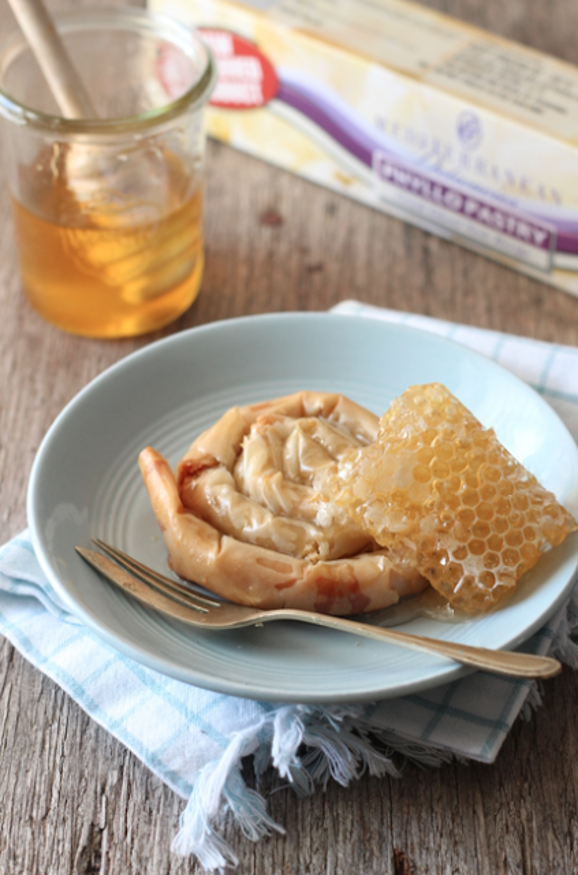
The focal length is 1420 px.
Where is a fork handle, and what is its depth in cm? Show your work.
Location: (439, 648)
Edge pixels: (264, 613), (559, 670)
Apparent size = sqrt((559 - 264)^2 + (670 - 613)^2) = 300 px
Physical size: about 9.8 cm
Depth = focal length * physical size / apparent size = 1420 * 9.8 / 300 = 46.4 cm
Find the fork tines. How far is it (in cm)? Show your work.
Location: (157, 579)
Edge pixels: (93, 542), (219, 606)
Apparent size = sqrt((219 - 93)^2 + (606 - 542)^2) = 141 px
Physical size: about 5.2 cm
Depth = focal length * physical size / apparent size = 1420 * 5.2 / 141 = 52.4 cm
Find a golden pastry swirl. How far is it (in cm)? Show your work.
Location: (273, 510)
Edge pixels: (148, 447), (396, 598)
Apparent size = sqrt((396 - 148)^2 + (598 - 447)^2) = 290 px
Physical size: about 10.9 cm
Depth = focal length * physical size / apparent size = 1420 * 10.9 / 290 = 53.4 cm
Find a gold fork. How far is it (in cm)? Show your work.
Location: (253, 617)
Edge pixels: (81, 555), (552, 674)
Apparent size = sqrt((552 - 81)^2 + (674 - 555)^2) = 486 px
Physical size: about 17.4 cm
Depth = focal length * physical size / apparent size = 1420 * 17.4 / 486 = 50.8 cm
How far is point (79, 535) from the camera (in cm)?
53.6
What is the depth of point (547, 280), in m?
0.745
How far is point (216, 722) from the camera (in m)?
0.500
